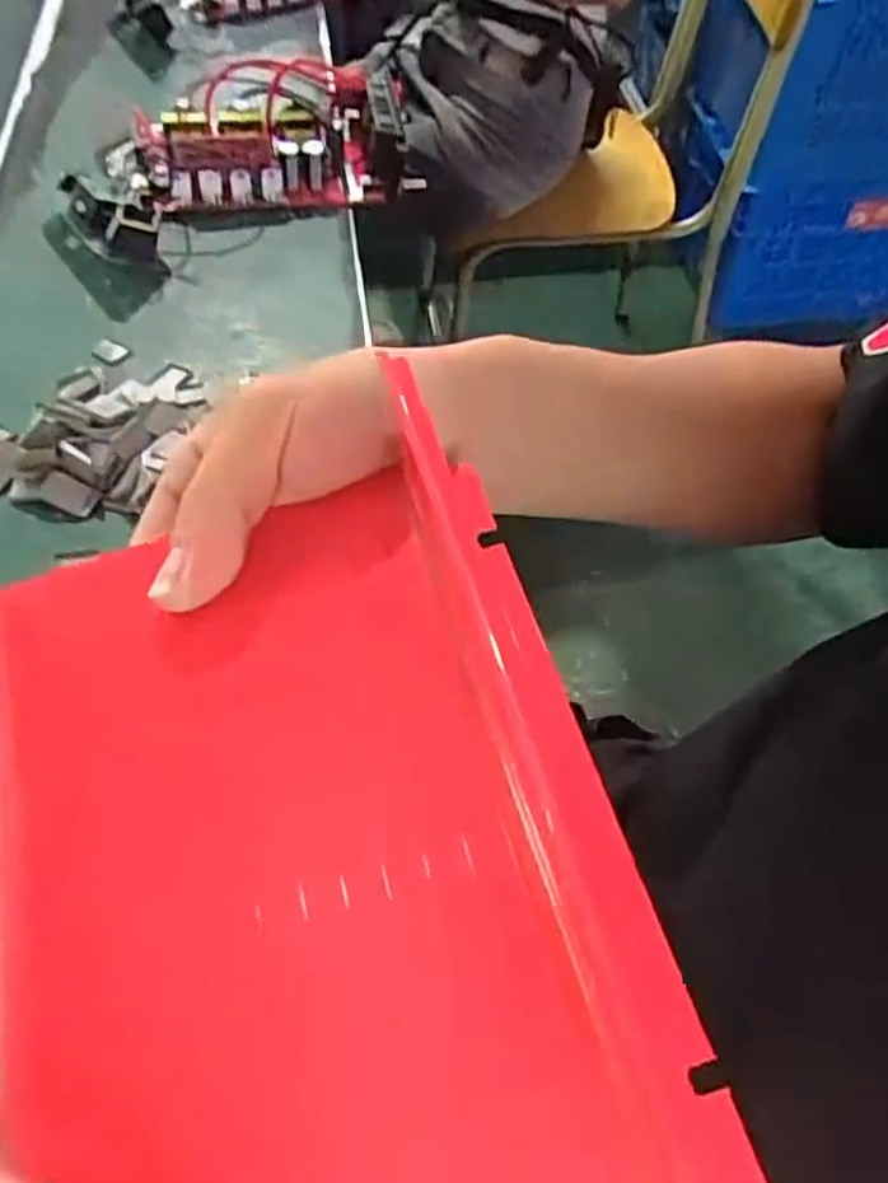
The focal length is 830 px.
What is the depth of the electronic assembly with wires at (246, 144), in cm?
68.7
